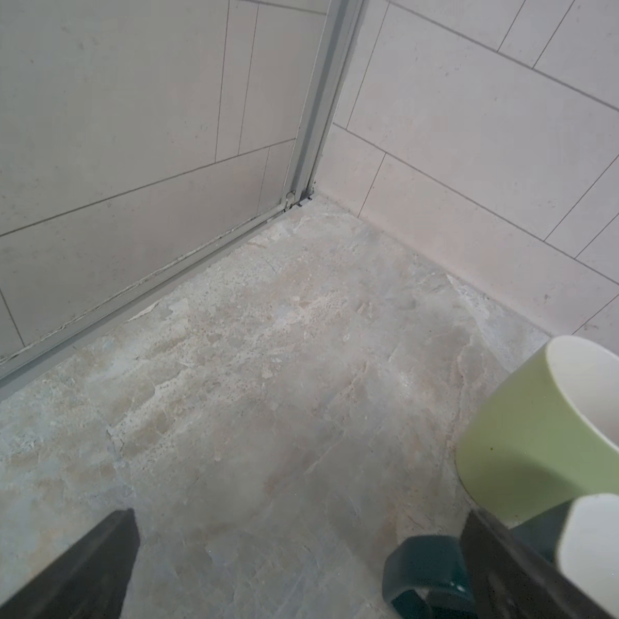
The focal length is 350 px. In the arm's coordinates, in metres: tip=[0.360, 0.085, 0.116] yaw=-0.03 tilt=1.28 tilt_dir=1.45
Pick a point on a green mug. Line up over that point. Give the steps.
Green mug: at (575, 430)
Where the gripper would land: (237, 600)
Error right in the picture ≈ 0.142 m
Error up in the picture ≈ 0.054 m
Picture right, in the arm's axes = (cos(yaw), sin(yaw)) = (cos(-0.03), sin(-0.03)) = (1.000, -0.030)
Picture up, in the arm's axes = (-sin(yaw), cos(yaw)) = (0.030, 1.000)
Move = error right × picture right + error up × picture up = 0.142 × (1.000, -0.030) + 0.054 × (0.030, 1.000) = (0.144, 0.050) m
Target = tip + move = (0.360, 0.085) + (0.144, 0.050) = (0.504, 0.135) m
Length of the move = √(0.144² + 0.050²) = 0.152 m
Lined up already (within 0.02 m)? 0.152 ≥ 0.02, so no
